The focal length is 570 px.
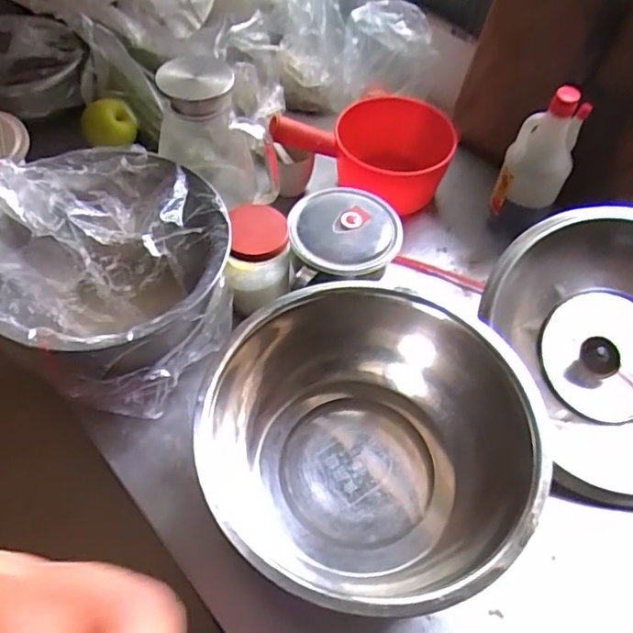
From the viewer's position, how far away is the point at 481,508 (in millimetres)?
565

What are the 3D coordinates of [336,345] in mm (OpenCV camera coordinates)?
(22, 32, 636)

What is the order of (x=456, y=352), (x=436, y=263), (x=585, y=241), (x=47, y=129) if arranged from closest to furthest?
1. (x=456, y=352)
2. (x=585, y=241)
3. (x=436, y=263)
4. (x=47, y=129)

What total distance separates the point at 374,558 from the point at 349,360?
0.21m

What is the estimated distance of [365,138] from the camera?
88.1 cm

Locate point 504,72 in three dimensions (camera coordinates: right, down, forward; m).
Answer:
(0.282, -0.368, 0.853)

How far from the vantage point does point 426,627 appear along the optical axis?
55.3cm

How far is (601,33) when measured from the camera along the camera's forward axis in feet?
2.47

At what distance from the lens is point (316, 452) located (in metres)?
0.65

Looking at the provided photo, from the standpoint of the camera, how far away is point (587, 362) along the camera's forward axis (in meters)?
0.72

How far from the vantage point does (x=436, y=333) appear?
0.64 metres

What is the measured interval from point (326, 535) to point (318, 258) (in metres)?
0.32

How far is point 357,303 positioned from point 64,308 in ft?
1.12

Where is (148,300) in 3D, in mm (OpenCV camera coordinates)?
(-211, -20, 710)

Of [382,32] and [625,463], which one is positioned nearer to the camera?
[625,463]

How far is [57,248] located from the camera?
0.61 metres

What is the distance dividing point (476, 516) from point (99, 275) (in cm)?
48.0

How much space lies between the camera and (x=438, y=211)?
929mm

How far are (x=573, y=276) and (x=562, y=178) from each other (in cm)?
14.6

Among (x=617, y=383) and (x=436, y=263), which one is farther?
(x=436, y=263)

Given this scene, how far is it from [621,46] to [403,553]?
2.264 feet

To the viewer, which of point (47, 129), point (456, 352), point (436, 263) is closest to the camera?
point (456, 352)

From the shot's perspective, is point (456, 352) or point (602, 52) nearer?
point (456, 352)
